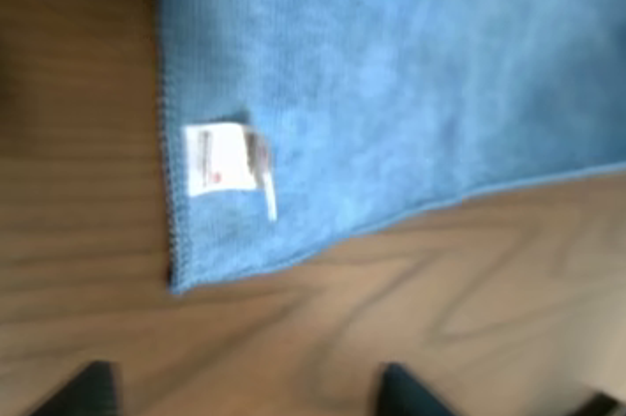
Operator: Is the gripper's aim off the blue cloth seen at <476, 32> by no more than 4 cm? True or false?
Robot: False
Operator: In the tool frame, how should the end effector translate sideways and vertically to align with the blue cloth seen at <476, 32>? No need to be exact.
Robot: Right: 10 cm / up: 3 cm
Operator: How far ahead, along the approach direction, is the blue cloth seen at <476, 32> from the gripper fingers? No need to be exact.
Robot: Around 17 cm
